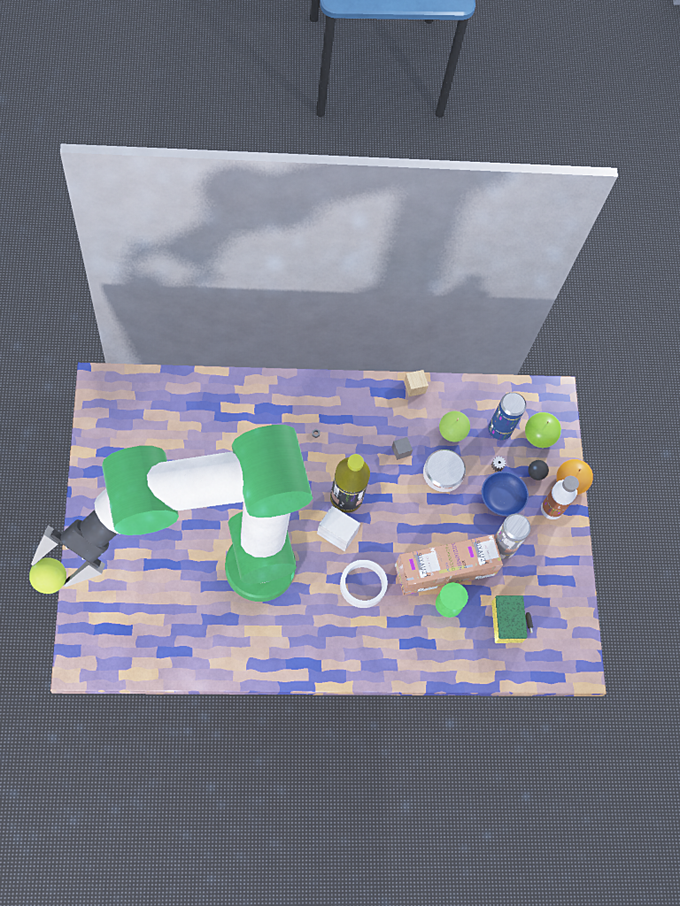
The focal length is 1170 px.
[request] Can you estimate how far the point at (5, 642) is from the box at (448, 564)?
A: 547 cm
B: 128 cm
C: 62 cm
D: 265 cm
[reply] B
[request] What's the depth to the point at (413, 381)?
A: 132 cm
B: 248 cm
[reply] B
[request] Find the real distance, not the image one, between the can at (444, 471) and the ball at (538, 470).
A: 20 cm
B: 34 cm
[reply] A
[request] How far away from the viewer does the can at (444, 471) sit?
A: 66 cm
B: 126 cm
C: 35 cm
D: 241 cm
[reply] D
[request] what is distance of the sponge at (509, 619) to the camera
A: 127 cm
B: 230 cm
[reply] B
